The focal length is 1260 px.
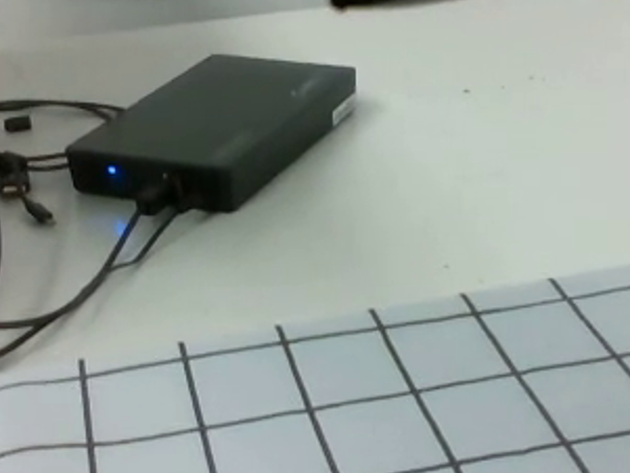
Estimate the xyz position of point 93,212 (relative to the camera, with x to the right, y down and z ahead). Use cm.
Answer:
(-11.7, -1.3, 66.9)

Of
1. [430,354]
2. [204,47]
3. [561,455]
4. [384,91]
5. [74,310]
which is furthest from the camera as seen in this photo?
[204,47]

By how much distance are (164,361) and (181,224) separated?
0.146 meters

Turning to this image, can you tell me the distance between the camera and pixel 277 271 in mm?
596

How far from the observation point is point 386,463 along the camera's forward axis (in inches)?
17.39

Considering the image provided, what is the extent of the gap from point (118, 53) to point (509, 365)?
0.511 m

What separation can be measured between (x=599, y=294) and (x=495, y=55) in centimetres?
34.6

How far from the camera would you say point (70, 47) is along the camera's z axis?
0.943 meters

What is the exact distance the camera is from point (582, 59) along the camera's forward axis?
2.743 feet

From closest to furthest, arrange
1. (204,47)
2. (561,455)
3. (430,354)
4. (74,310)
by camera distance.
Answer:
(561,455) < (430,354) < (74,310) < (204,47)

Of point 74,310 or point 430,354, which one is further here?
point 74,310

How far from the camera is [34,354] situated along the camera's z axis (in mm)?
540

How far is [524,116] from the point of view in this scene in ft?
2.472

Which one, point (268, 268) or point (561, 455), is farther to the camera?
point (268, 268)

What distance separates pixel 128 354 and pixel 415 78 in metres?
0.367

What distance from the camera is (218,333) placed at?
54.5 cm

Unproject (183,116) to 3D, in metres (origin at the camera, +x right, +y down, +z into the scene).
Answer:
(-0.074, -0.068, 0.719)

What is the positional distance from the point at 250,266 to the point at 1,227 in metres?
0.147

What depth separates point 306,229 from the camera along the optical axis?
24.96 inches

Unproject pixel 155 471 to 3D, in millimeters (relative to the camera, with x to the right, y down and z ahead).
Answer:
(-56, 84, 445)

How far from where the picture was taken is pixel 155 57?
910mm

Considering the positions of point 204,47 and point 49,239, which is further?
point 204,47

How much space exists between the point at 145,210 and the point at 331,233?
10.0 centimetres
